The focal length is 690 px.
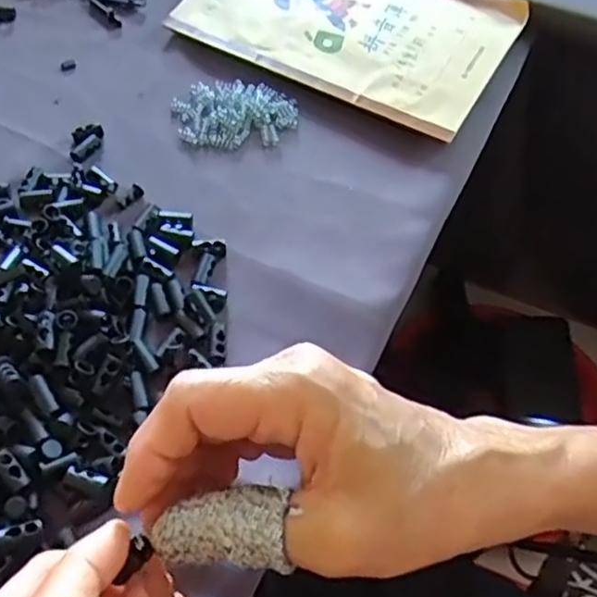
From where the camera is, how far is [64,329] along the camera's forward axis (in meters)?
0.313

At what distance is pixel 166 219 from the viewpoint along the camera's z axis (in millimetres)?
369

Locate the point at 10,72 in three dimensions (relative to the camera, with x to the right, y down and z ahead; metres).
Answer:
(-0.188, -0.147, 0.436)

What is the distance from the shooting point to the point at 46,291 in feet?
1.080

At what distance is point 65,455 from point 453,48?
13.51 inches

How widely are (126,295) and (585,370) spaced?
0.551 meters

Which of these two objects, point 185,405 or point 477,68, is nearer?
point 185,405

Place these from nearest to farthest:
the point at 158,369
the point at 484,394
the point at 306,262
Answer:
the point at 158,369 → the point at 306,262 → the point at 484,394

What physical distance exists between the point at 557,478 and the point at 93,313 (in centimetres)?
20.8

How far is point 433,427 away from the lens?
224 millimetres

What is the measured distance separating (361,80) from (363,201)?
0.091 meters

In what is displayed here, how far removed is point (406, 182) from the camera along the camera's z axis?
39.7 cm

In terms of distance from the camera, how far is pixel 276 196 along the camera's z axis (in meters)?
0.389

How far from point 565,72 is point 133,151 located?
13.43 inches

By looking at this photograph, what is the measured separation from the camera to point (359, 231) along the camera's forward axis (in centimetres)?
38.1

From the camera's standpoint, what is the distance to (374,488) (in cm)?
20.4

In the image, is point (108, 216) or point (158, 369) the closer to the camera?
point (158, 369)

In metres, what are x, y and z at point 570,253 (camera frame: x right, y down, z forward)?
(0.287, -0.049, 0.740)

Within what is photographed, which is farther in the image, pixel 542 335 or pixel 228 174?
pixel 542 335

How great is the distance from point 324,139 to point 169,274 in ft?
0.439

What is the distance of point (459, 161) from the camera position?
403 millimetres

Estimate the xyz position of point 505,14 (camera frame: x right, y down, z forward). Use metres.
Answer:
(0.143, -0.197, 0.471)

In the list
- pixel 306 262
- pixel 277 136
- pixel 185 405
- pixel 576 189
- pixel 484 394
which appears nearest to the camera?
pixel 185 405
